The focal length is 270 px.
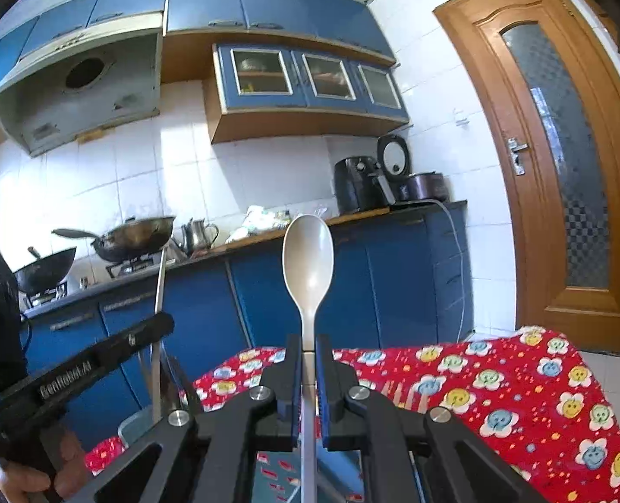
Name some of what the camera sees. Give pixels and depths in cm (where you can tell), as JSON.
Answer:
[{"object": "pale grey plastic spoon", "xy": [308, 259], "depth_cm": 15.1}, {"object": "red floral tablecloth", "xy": [520, 389]}]

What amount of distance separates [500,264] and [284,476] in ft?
4.750

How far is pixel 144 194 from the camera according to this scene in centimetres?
100.9

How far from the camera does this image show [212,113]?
101.9cm

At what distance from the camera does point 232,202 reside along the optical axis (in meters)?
1.204

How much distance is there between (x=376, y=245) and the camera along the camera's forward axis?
948 millimetres

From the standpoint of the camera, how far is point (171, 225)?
82.9cm

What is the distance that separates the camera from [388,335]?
0.972 metres

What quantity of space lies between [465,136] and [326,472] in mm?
1522

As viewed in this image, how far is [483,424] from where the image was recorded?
16.7 cm

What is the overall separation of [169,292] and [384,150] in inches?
51.11

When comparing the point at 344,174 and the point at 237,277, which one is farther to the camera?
the point at 344,174

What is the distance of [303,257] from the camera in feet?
0.497

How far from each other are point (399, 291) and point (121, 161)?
4.467ft

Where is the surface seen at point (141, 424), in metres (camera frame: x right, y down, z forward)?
(-0.123, 0.123, 0.133)

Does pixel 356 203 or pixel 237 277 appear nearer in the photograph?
pixel 237 277

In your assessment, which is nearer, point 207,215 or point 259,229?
point 259,229

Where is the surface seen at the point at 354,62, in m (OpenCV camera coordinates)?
(0.256, -1.096, 1.223)
